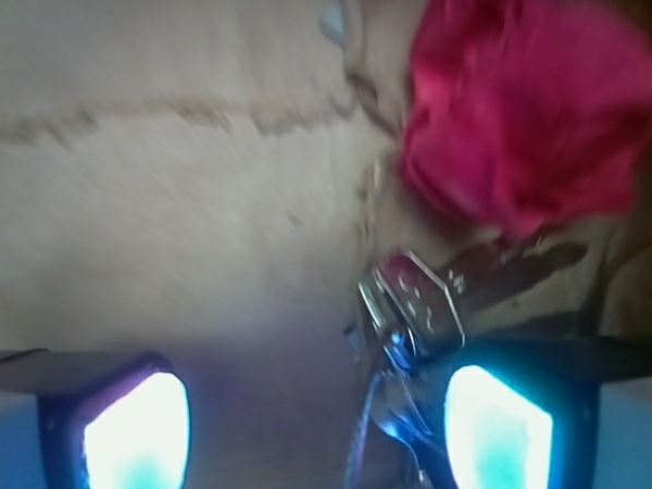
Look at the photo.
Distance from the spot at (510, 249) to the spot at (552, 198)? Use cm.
2.6 cm or so.
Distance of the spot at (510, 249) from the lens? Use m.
It's about 0.092 m away.
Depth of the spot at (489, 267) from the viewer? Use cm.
It's about 9.2 cm away.
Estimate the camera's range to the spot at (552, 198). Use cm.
Looks like 6.8 cm.
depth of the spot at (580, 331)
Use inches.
3.6 in, roughly.
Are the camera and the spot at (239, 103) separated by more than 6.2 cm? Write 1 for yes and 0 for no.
1
